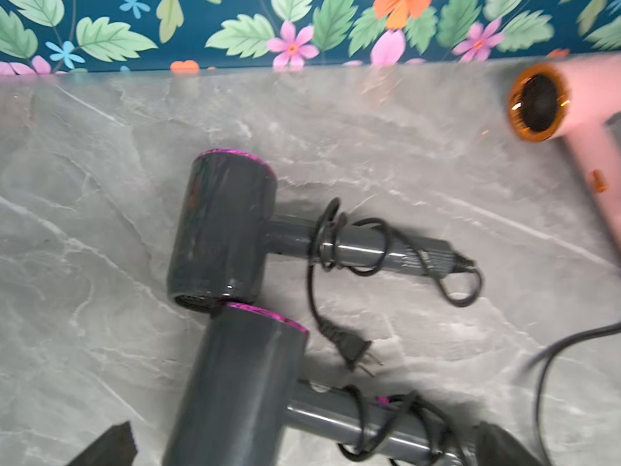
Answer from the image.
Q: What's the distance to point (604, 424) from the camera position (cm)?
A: 29.4 centimeters
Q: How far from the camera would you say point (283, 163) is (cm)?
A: 37.4 centimeters
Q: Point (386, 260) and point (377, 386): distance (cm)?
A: 9.9 centimeters
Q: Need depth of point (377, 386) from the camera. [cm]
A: 29.0 centimeters
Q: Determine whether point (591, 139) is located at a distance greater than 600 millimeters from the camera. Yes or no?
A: No
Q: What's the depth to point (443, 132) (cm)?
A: 41.3 centimeters
